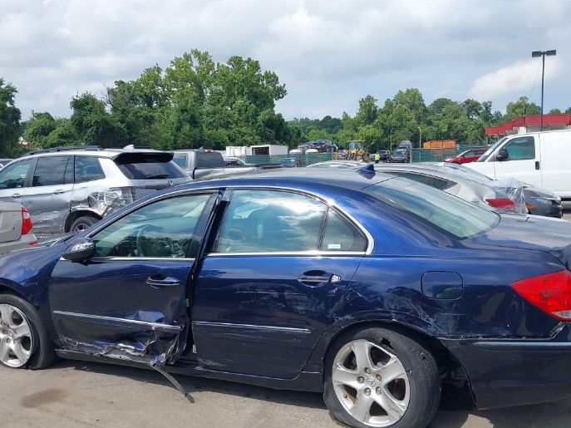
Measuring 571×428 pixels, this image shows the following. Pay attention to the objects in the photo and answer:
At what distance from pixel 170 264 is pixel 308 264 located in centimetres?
104

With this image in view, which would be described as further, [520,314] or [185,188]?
[185,188]

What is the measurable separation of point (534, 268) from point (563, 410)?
3.85ft

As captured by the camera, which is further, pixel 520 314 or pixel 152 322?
pixel 152 322

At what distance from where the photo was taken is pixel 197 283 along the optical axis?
3875 mm

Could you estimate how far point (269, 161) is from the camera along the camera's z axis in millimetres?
36480

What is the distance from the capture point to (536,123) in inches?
1844

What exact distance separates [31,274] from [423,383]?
310 centimetres

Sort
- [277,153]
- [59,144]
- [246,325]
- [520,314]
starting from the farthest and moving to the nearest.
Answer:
1. [277,153]
2. [59,144]
3. [246,325]
4. [520,314]

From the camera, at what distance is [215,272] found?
3836 millimetres

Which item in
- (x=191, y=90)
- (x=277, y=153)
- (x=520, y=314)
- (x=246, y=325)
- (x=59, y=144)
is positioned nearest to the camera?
(x=520, y=314)

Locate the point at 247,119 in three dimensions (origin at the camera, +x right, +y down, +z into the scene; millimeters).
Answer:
(-4396, -10893, 66619)

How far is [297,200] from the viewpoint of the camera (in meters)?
3.84

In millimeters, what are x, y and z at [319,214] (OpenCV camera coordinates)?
(218, 0, 3717)

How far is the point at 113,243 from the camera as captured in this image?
438cm

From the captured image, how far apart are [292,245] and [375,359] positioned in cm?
86

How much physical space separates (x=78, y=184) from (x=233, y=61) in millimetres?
70637

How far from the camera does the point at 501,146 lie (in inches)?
556

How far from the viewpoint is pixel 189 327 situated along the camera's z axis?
3.94 meters

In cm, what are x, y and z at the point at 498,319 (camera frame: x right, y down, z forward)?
(116, 58, 317)

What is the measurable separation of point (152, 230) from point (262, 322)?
1195 mm

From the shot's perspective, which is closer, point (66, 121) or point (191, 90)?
point (66, 121)

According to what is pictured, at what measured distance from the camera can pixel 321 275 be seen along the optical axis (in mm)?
3503
